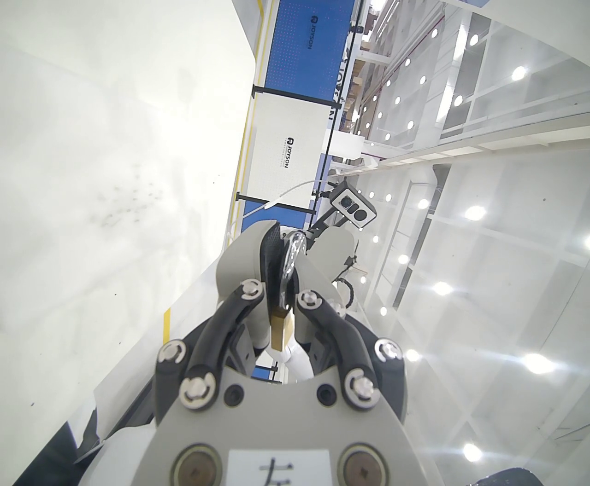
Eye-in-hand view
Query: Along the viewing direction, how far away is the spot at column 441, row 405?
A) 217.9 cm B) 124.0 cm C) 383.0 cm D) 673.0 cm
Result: D) 673.0 cm
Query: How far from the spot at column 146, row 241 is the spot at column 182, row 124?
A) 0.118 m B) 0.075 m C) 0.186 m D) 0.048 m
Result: C) 0.186 m
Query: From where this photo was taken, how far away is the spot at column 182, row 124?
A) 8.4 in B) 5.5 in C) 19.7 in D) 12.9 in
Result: D) 12.9 in
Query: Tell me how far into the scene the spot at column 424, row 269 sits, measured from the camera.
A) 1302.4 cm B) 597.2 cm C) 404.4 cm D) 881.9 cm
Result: D) 881.9 cm
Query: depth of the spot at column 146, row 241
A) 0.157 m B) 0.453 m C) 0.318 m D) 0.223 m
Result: C) 0.318 m
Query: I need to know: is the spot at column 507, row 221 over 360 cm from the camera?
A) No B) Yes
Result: B) Yes
